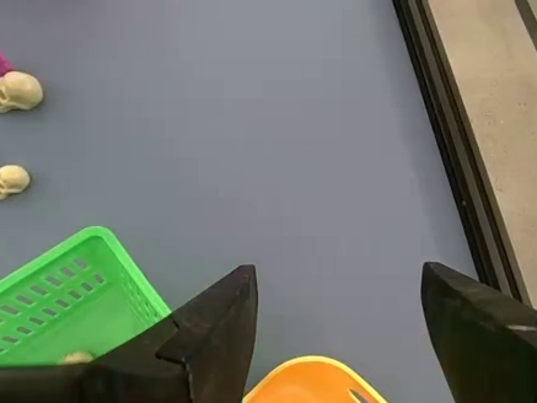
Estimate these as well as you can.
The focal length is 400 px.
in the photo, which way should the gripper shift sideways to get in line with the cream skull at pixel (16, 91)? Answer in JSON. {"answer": "left"}
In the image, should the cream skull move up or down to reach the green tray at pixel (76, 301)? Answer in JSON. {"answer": "down"}
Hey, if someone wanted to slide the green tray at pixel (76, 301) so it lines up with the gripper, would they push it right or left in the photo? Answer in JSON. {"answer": "right"}
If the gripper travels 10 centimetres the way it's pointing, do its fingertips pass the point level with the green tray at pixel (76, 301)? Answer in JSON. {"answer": true}
